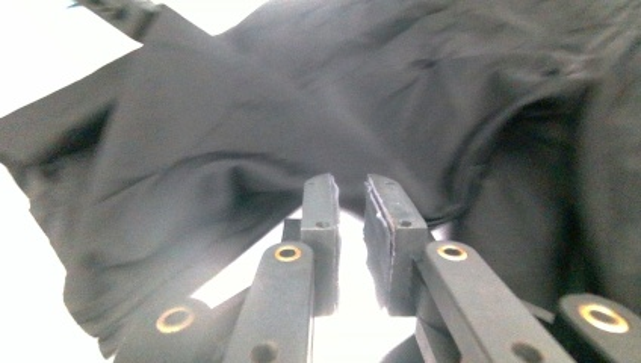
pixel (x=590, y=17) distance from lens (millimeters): 195
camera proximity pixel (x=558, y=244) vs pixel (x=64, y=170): pixel (x=558, y=244)
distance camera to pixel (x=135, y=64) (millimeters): 172
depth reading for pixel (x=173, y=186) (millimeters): 145
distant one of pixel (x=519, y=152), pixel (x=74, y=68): pixel (x=74, y=68)
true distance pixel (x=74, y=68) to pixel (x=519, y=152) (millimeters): 278
